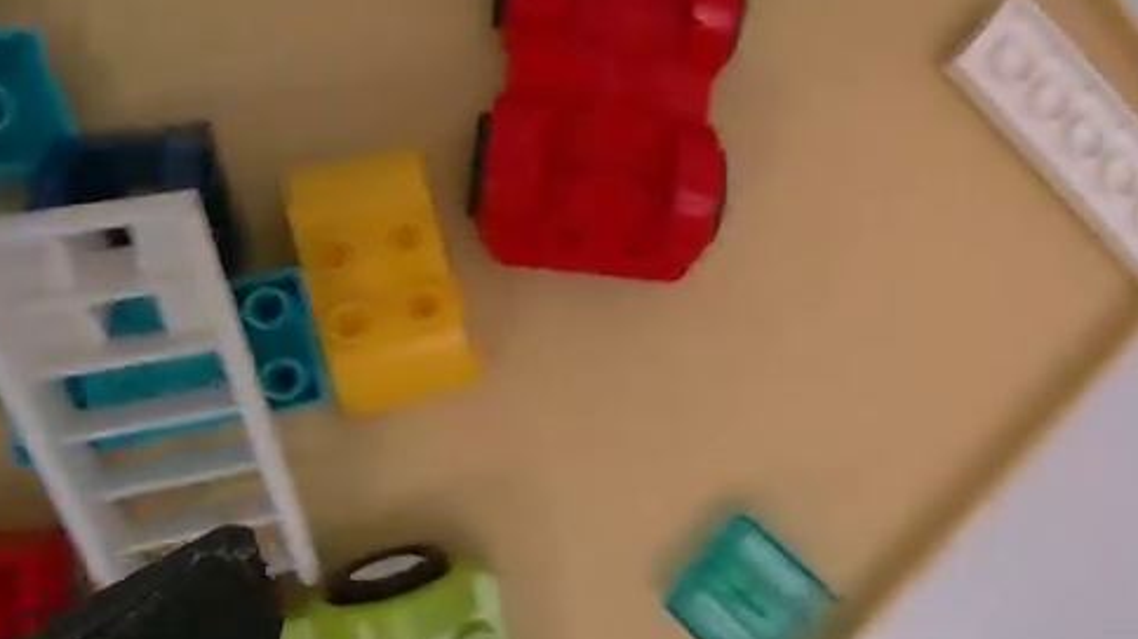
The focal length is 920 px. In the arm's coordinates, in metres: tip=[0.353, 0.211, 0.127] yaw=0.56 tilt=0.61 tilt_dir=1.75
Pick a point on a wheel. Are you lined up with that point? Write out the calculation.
Wheel: at (393, 572)
Spot straight below the gripper: (566, 438)
Gap right in the picture ≈ -0.042 m
Gap up in the picture ≈ -0.029 m
Picture right, in the arm's axes = (cos(yaw), sin(yaw)) = (cos(0.56), sin(0.56)) = (0.847, 0.531)
Picture up, in the arm's axes = (-sin(yaw), cos(yaw)) = (-0.531, 0.847)
Move = gap right · picture right + gap up · picture up = -0.042 · (0.847, 0.531) + (-0.029) · (-0.531, 0.847) = (-0.020, -0.047) m
New position = tip + move = (0.353, 0.211) + (-0.020, -0.047) = (0.333, 0.164) m
Distance to move = √((-0.020)² + (-0.047)²) = 0.051 m
Lined up (within 0.02 m)? 0.051 ≥ 0.02, so no
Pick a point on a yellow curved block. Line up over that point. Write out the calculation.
Yellow curved block: at (384, 294)
Spot straight below the gripper: (566, 438)
Gap right in the picture ≈ -0.045 m
Gap up in the picture ≈ 0.037 m
Picture right, in the arm's axes = (cos(yaw), sin(yaw)) = (cos(0.56), sin(0.56)) = (0.847, 0.531)
Picture up, in the arm's axes = (-sin(yaw), cos(yaw)) = (-0.531, 0.847)
Move = gap right · picture right + gap up · picture up = -0.045 · (0.847, 0.531) + 0.037 · (-0.531, 0.847) = (-0.058, 0.007) m
New position = tip + move = (0.353, 0.211) + (-0.058, 0.007) = (0.295, 0.218) m
Distance to move = √((-0.058)² + 0.007²) = 0.058 m
Lined up before moving (within 0.02 m)? 0.058 ≥ 0.02, so no
